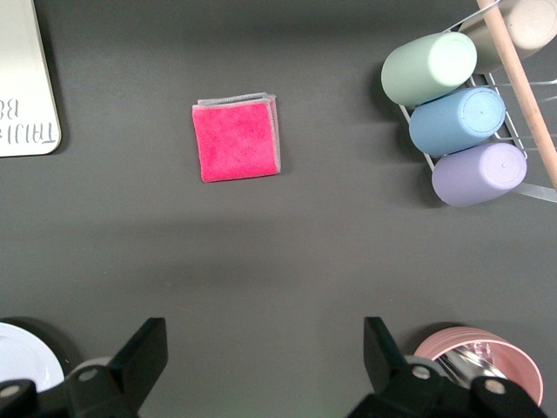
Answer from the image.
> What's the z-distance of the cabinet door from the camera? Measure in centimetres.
Cabinet door not visible
> Distance of the folded pink cloth from the lens? Measure in centimetres.
50.4 cm
> Is distance camera to the point at (x=235, y=324) smaller than 30 cm? Yes or no?
No
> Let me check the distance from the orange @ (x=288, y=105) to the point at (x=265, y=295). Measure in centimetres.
No orange visible
